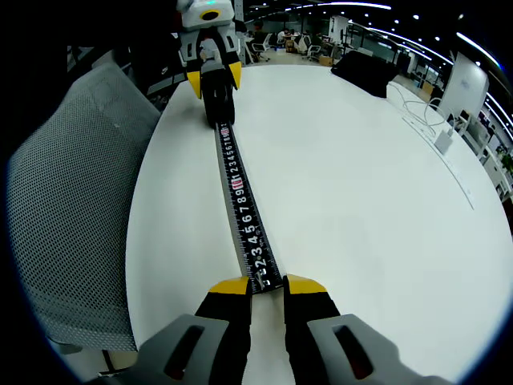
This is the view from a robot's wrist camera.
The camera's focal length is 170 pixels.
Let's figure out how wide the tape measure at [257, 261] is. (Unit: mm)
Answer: about 27 mm
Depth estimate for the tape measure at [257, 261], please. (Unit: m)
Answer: about 0.123 m
